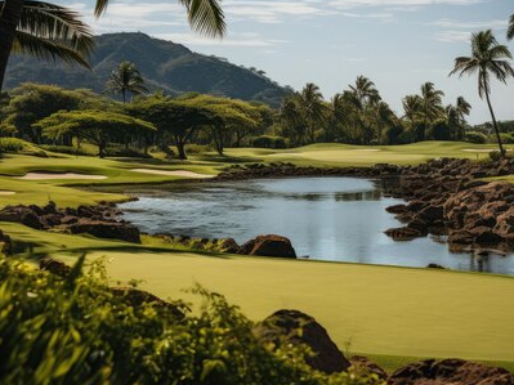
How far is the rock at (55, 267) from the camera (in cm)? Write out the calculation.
Edges: (39, 261), (69, 272)
True span ≈ 34.3 cm
Apparent span = sqrt((69 - 39)^2 + (272 - 261)^2) = 32 px
Focal length ≈ 780 px
Depth = focal length * true span / apparent span = 780 * 34.3 / 32 = 836.1 cm
